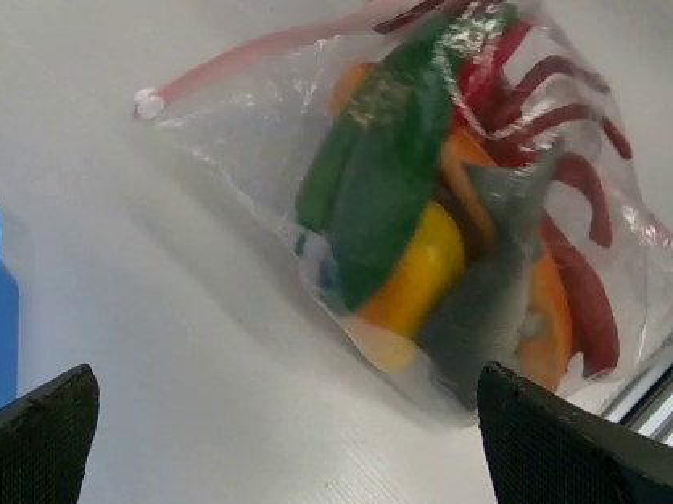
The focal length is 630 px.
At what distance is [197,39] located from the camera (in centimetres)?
52.5

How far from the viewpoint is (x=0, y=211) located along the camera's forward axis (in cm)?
46.3

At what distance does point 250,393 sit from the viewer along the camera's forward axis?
44.6 cm

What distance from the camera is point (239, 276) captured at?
0.470 m

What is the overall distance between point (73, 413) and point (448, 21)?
0.927 ft

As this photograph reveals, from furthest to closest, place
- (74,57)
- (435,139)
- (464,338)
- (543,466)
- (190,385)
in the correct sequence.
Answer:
(74,57) → (190,385) → (464,338) → (435,139) → (543,466)

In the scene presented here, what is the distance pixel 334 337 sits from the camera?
46.4 centimetres

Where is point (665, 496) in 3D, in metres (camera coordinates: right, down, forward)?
(0.040, 0.030, 0.076)

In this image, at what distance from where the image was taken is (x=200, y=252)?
0.472 meters

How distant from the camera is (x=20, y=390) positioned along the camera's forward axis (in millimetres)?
427

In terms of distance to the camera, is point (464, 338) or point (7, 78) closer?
point (464, 338)

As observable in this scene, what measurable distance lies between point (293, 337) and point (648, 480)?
389 millimetres

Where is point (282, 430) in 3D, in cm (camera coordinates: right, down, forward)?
(-3.9, 12.8, 44.1)

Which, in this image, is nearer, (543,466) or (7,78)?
(543,466)

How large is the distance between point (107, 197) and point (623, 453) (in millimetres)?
447

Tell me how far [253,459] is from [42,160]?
0.920ft

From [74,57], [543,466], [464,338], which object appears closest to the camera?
[543,466]

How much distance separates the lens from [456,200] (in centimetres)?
36.4

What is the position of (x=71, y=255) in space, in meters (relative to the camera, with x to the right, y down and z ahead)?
(-0.199, 0.002, 0.460)

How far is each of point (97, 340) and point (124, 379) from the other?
0.035 meters

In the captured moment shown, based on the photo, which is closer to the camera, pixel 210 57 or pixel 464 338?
pixel 464 338

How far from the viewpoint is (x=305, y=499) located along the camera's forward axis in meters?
0.429

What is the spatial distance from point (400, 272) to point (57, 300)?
0.257 metres
